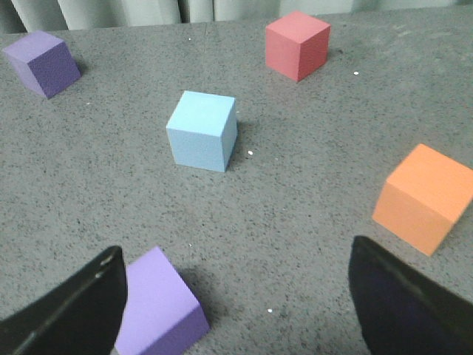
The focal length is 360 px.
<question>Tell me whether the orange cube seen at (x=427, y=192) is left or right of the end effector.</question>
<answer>right</answer>
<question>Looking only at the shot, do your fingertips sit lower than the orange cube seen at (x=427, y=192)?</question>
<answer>yes</answer>
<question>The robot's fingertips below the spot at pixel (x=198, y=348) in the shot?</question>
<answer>no</answer>
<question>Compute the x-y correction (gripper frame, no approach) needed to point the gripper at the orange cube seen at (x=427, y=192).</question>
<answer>right: 6.1 inches, down: 2.1 inches</answer>
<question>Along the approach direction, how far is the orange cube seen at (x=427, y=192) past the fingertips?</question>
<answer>7.1 inches</answer>
